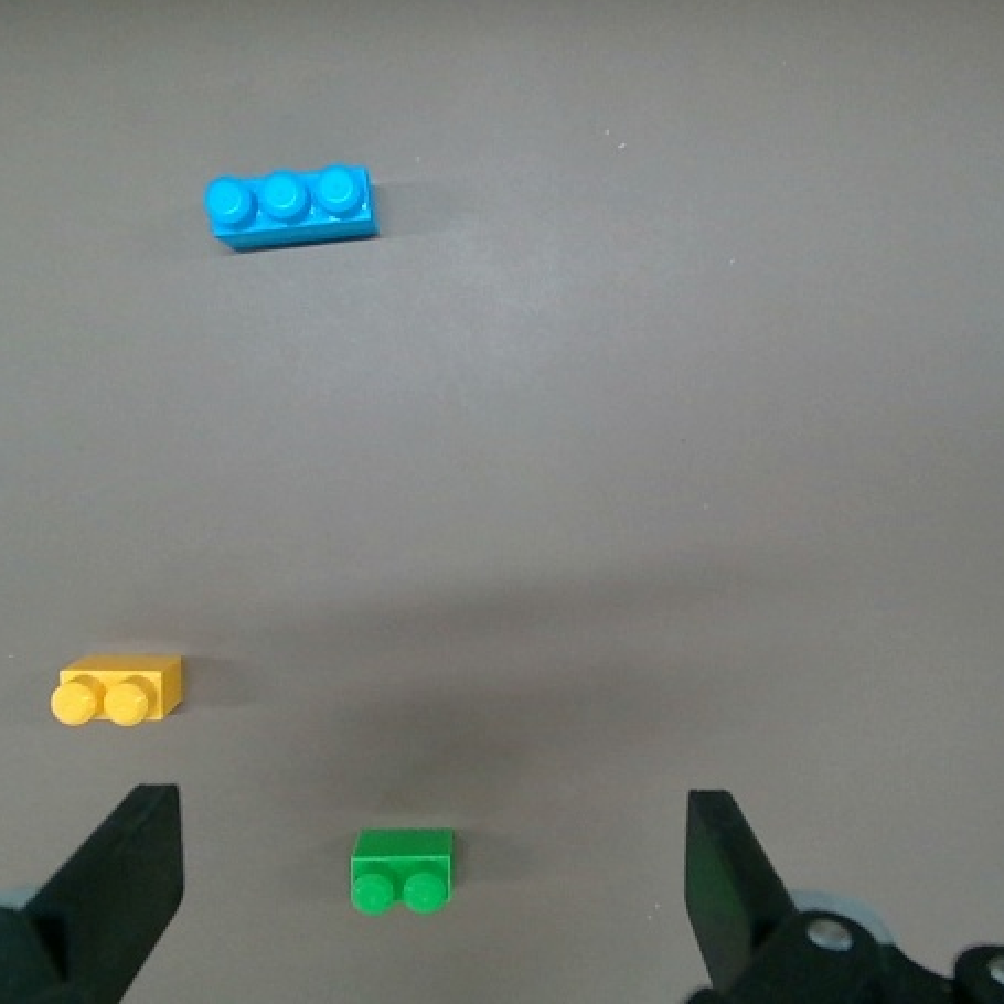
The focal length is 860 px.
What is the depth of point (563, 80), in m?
0.536
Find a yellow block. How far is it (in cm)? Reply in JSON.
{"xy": [120, 691], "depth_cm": 50.7}
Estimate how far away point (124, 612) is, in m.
0.555
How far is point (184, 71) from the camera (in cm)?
52.9
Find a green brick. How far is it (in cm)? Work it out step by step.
Location: (402, 872)
Opposite edges: (349, 871), (453, 871)
Size in pixels = 453 - 349 = 104 px
True size ≈ 6.4 cm
Depth = focal length * true size / size in pixels = 860 * 6.4 / 104 = 52.9 cm
